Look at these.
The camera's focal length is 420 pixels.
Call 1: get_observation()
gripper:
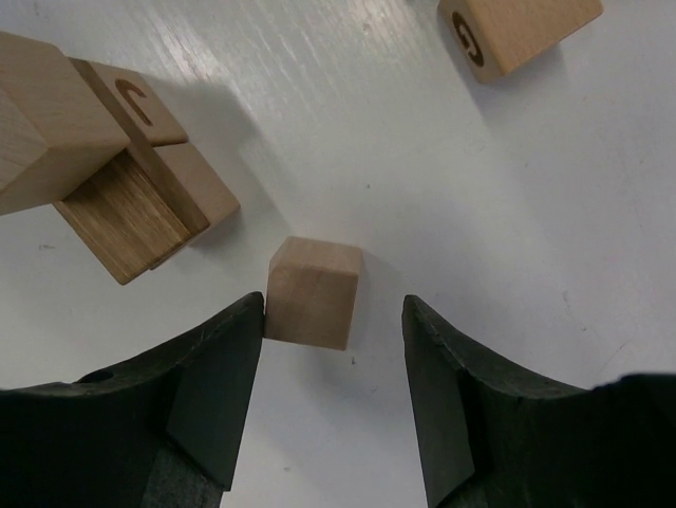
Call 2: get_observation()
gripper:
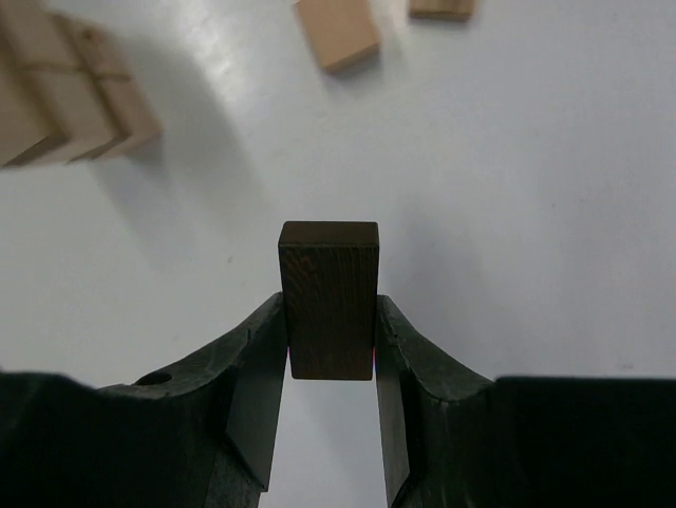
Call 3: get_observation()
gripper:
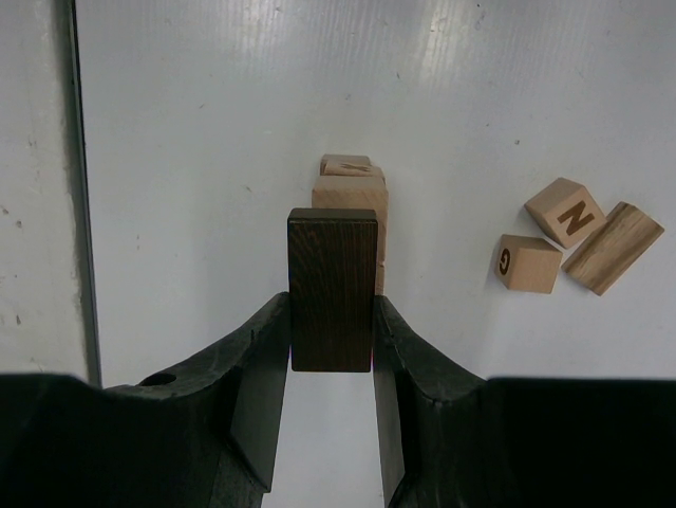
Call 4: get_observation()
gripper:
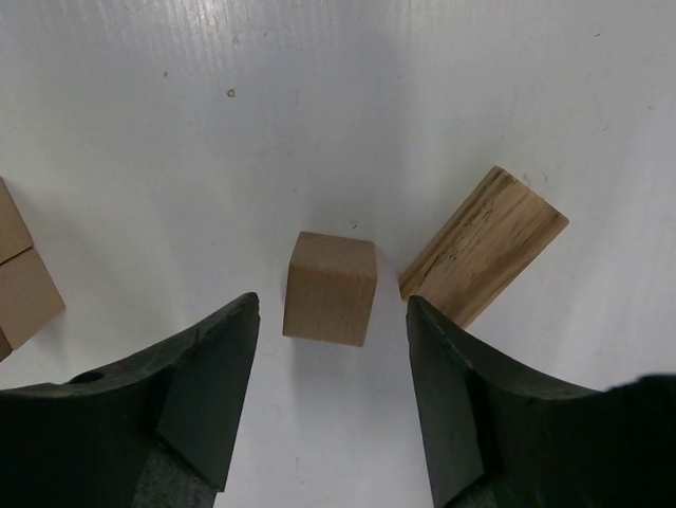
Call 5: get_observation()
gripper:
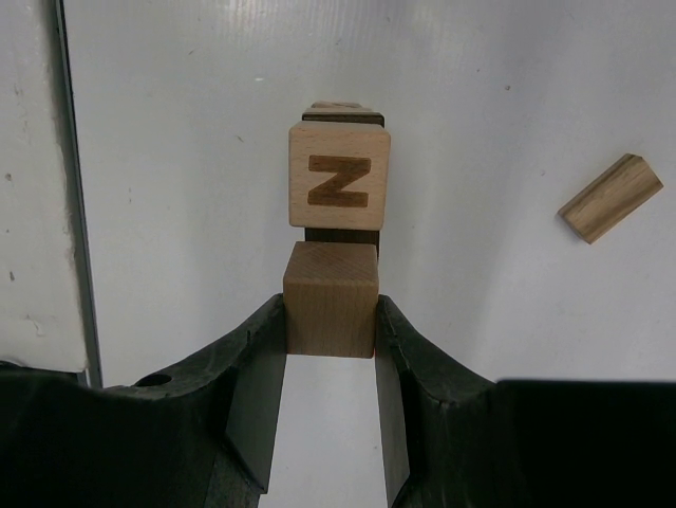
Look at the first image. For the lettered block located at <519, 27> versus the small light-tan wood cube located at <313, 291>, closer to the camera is the lettered block.
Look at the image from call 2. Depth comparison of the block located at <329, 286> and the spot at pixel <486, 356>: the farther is the spot at pixel <486, 356>.
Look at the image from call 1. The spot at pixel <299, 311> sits 141 millimeters from the camera.
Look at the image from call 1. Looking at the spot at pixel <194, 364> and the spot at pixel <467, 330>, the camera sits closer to the spot at pixel <194, 364>.
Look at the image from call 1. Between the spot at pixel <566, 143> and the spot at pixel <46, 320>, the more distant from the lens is the spot at pixel <46, 320>.
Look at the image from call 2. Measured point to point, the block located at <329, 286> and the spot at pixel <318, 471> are 224 millimeters apart.
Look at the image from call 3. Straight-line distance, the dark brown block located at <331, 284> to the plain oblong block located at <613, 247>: 228 millimeters.
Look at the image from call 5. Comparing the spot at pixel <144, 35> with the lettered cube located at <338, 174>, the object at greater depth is the spot at pixel <144, 35>.
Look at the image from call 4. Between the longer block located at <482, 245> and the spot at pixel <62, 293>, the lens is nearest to the longer block located at <482, 245>.
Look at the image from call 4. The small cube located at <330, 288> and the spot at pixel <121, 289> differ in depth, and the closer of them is the small cube located at <330, 288>.
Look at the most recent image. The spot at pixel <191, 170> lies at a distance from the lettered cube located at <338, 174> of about 196 millimeters.
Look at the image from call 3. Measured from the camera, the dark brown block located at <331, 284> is 142 millimeters away.
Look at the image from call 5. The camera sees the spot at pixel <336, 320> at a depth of 132 millimeters.
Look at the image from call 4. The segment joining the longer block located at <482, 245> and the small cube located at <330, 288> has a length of 56 millimeters.
